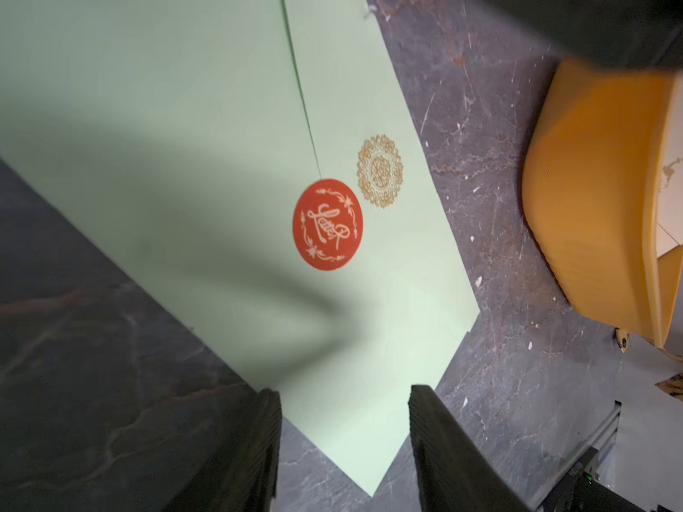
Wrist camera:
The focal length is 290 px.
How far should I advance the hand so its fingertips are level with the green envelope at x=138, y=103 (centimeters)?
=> approximately 1.2 cm
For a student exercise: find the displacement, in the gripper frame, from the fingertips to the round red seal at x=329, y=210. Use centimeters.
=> left by 0.5 cm, then up by 5.2 cm, then forward by 3.5 cm
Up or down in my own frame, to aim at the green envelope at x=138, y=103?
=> up
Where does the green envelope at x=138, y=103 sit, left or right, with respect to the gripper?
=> left
